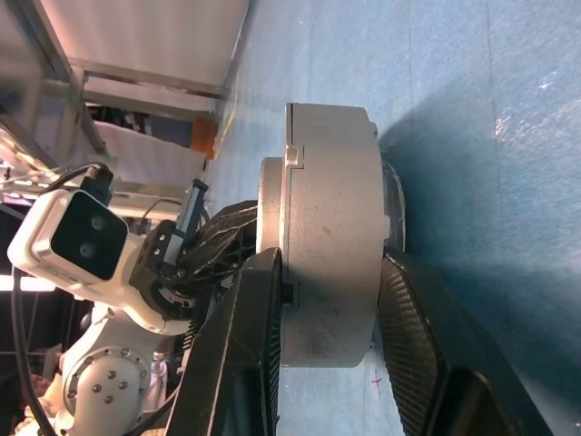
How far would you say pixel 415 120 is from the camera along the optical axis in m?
0.144

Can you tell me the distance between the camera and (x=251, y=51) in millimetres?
606

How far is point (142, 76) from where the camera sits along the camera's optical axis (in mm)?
916

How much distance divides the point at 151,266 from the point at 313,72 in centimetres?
18.6

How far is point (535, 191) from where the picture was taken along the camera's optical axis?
0.297ft

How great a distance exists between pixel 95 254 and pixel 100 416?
0.425 ft

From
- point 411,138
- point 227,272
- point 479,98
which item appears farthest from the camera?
point 227,272

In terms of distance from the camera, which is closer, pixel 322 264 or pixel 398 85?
pixel 322 264

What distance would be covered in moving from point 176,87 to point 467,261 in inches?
37.58

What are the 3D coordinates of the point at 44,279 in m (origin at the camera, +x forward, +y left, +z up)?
(0.198, 0.134, -0.034)

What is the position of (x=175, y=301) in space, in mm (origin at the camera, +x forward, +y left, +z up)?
(209, 64, -48)

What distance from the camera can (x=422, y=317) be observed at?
6.6 cm

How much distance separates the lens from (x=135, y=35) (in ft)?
2.671

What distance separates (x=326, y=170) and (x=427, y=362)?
51 millimetres

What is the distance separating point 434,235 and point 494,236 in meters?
0.024

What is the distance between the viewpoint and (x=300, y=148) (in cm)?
9.8

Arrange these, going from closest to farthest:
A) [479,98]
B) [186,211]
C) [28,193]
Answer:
[479,98] → [186,211] → [28,193]

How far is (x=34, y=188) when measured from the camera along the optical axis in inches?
34.18

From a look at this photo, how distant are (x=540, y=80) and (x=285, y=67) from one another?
292 millimetres

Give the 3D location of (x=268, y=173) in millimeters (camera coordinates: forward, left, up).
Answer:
(110, 5, 14)

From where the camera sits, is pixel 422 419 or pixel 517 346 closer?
pixel 422 419

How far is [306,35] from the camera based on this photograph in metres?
0.304
